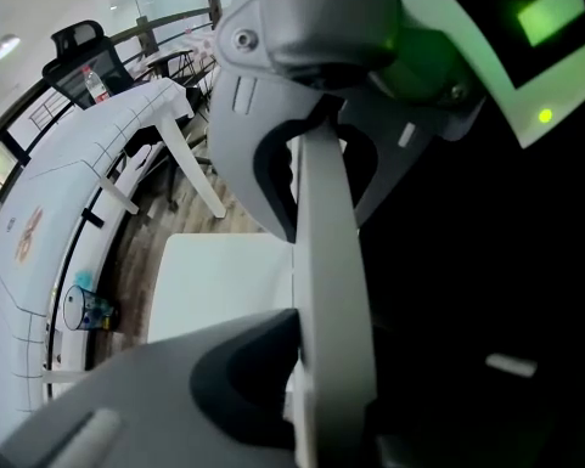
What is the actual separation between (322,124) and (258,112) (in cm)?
3.3

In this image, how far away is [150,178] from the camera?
1.18m

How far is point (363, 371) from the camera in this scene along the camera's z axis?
1.60 inches

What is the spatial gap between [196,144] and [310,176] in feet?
4.83

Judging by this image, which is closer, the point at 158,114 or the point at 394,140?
the point at 394,140

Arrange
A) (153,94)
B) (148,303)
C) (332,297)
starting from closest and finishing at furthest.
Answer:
(332,297) → (153,94) → (148,303)

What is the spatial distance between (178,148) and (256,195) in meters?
0.70

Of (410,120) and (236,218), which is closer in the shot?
(410,120)

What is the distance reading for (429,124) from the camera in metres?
0.06

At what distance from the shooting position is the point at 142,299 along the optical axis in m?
0.85

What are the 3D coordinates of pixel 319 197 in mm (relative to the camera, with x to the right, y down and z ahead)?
(10, -13, 64)

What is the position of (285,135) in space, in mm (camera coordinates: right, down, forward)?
(-4, -47, 80)

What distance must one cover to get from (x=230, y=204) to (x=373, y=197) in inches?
41.66

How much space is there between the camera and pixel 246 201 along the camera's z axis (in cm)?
10.8

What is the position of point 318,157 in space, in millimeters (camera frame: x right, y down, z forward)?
(10, -30, 68)

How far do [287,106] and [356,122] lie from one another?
0.03m

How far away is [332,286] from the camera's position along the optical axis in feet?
0.17

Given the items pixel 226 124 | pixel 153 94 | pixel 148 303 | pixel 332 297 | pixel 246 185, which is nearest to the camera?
pixel 332 297

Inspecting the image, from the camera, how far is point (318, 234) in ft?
0.20

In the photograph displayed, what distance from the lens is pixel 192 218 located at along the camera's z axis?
1.04 meters

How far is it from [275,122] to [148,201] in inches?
57.94

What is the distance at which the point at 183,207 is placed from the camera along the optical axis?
1.08 meters

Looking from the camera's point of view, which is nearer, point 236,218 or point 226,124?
point 226,124
